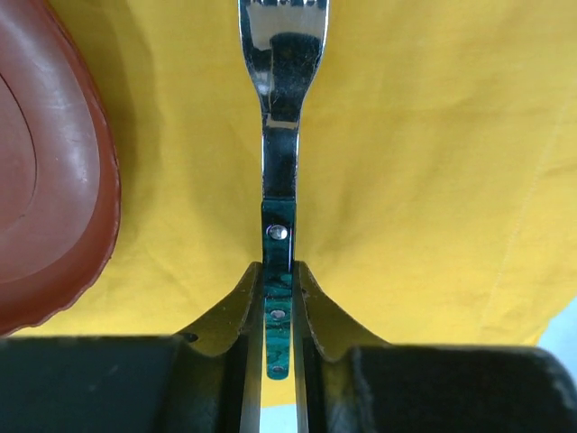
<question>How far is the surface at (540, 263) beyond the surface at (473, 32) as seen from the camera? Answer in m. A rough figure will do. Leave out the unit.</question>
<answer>0.06</answer>
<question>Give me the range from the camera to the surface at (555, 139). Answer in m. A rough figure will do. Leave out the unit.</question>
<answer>0.13</answer>
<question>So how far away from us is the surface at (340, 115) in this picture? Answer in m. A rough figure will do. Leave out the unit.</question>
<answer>0.12</answer>
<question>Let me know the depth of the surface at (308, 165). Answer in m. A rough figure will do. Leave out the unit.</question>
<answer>0.13</answer>
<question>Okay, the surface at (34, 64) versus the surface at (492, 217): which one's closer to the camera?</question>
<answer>surface at (34, 64)</answer>
